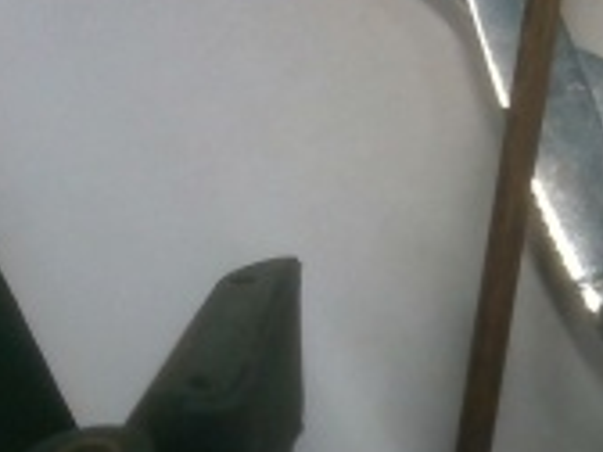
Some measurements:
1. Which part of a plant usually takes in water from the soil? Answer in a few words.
the roots
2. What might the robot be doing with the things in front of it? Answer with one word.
grasping
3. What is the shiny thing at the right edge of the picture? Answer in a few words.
a shiny silver metal object
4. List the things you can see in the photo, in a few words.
dark gripper, thin brown stick, shiny metal object, pale surface
5. Does the chopstick at pixel (x=518, y=191) or the spot at (x=41, y=202) sit farther from the camera?
Ranking the chopstick at pixel (x=518, y=191) and the spot at (x=41, y=202) by depth, the farther comes out as the spot at (x=41, y=202).
